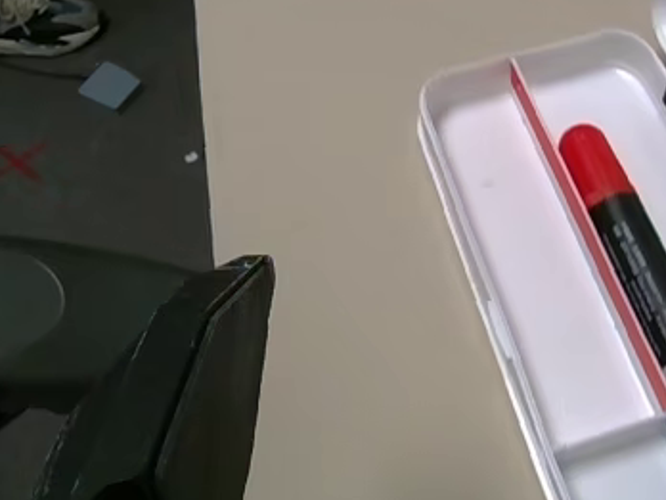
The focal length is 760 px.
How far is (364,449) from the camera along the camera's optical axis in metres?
0.213

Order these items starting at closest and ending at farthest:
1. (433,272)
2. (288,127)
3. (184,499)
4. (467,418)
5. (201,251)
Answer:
(184,499), (467,418), (433,272), (288,127), (201,251)

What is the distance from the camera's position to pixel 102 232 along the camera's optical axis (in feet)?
3.878

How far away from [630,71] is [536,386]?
12.2 centimetres

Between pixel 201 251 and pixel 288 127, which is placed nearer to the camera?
pixel 288 127

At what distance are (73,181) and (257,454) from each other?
1100 mm

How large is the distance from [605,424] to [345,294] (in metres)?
0.087

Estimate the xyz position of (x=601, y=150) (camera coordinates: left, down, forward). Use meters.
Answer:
(-0.085, -0.032, 0.232)

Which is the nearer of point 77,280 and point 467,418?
point 467,418

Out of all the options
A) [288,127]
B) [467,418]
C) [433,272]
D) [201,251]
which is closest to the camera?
[467,418]

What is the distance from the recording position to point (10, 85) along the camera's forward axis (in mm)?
1360

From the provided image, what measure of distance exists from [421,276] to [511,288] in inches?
1.14

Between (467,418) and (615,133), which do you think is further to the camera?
(615,133)

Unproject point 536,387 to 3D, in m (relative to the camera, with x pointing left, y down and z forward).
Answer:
(-0.057, 0.039, 0.209)

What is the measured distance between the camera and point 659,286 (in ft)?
0.673

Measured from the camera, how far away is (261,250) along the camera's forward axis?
9.83 inches

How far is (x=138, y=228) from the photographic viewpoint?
3.863ft

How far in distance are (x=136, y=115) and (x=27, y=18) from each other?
0.882 feet

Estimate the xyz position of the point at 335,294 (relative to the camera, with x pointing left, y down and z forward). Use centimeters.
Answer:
(-0.1, 1.4, 23.8)

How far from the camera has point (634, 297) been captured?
0.682 feet

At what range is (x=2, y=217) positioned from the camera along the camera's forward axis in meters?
1.216

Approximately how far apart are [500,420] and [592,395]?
0.087 ft

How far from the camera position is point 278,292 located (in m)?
0.242
